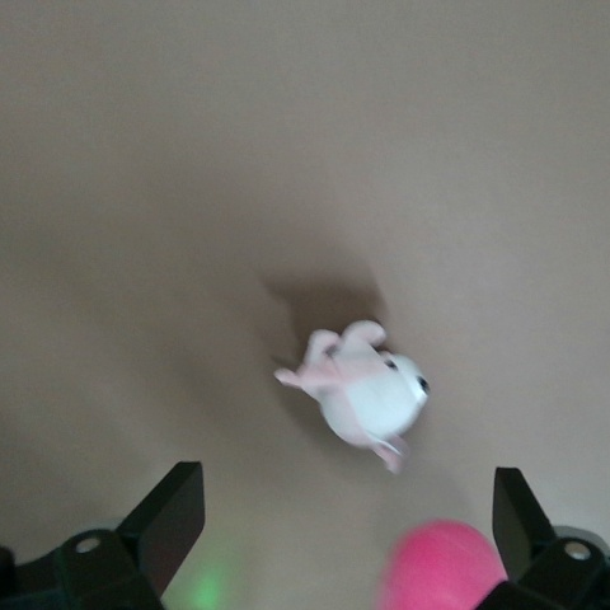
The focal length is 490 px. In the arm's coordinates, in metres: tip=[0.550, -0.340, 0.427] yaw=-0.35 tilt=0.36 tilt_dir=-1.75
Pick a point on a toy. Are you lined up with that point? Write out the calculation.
Toy: pixel (371, 393)
Going straight down, the gripper lands at: (343, 206)
Gap right in the picture ≈ 0.020 m
Gap up in the picture ≈ -0.162 m
Picture right, in the arm's axes = (cos(yaw), sin(yaw)) = (cos(-0.35), sin(-0.35)) = (0.939, -0.343)
Picture up, in the arm's axes = (-sin(yaw), cos(yaw)) = (0.343, 0.939)
Move = gap right × picture right + gap up × picture up = 0.020 × (0.939, -0.343) + (-0.162) × (0.343, 0.939) = (-0.037, -0.159) m
New position = tip + move = (0.550, -0.340) + (-0.037, -0.159) = (0.513, -0.499) m
Distance to move = √((-0.037)² + (-0.159)²) = 0.163 m
Lined up (within 0.02 m)? 0.163 ≥ 0.02, so no
